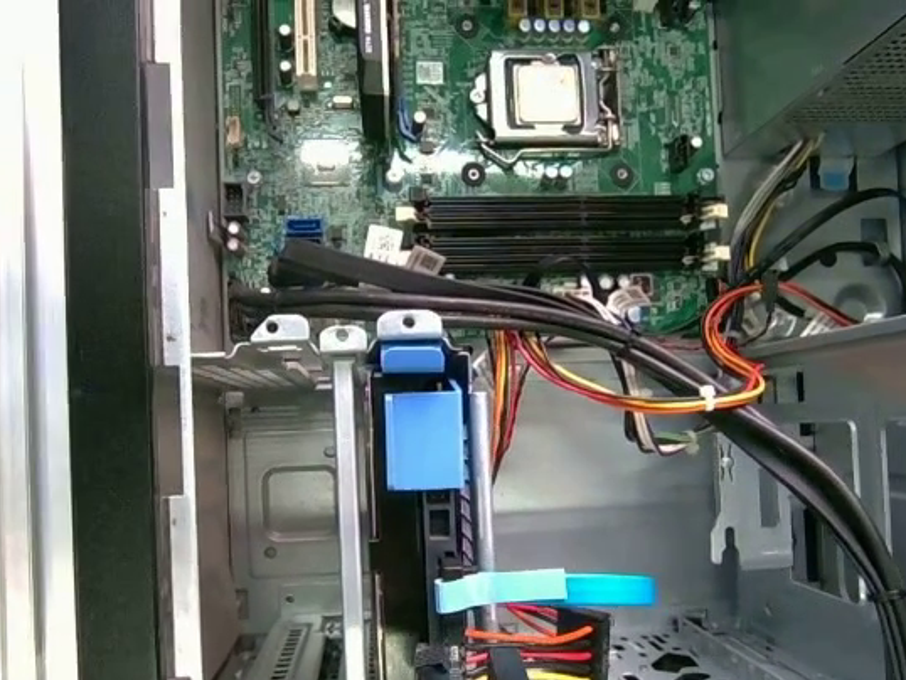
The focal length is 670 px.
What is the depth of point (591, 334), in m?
0.265
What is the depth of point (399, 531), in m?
0.180
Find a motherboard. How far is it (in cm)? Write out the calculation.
Location: (517, 142)
Opposite edges: (223, 165), (716, 165)
Apparent size = 716 - 223 = 493 px
True size ≈ 24.4 cm
Depth = focal length · true size / apparent size = 670 · 24.4 / 493 = 33.2 cm
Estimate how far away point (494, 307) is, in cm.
25.4
